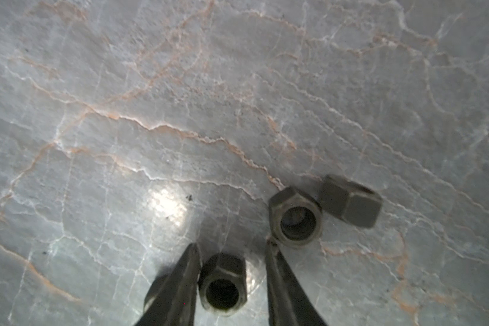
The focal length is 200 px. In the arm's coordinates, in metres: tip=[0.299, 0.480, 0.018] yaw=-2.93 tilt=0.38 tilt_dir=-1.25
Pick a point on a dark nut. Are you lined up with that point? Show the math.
Dark nut: at (224, 281)
Where the gripper would land: (237, 259)
Gap right in the picture ≈ -0.006 m
Gap up in the picture ≈ -0.009 m
Picture right, in the arm's axes = (cos(yaw), sin(yaw)) = (cos(-2.93), sin(-2.93)) = (-0.978, -0.210)
Picture up, in the arm's axes = (-sin(yaw), cos(yaw)) = (0.210, -0.978)
Move = gap right × picture right + gap up × picture up = -0.006 × (-0.978, -0.210) + (-0.009) × (0.210, -0.978) = (0.004, 0.010) m
New position = tip + move = (0.299, 0.480) + (0.004, 0.010) = (0.303, 0.490) m
Length of the move = √(0.004² + 0.010²) = 0.011 m
Lined up (within 0.02 m)? 0.011 < 0.02, so yes
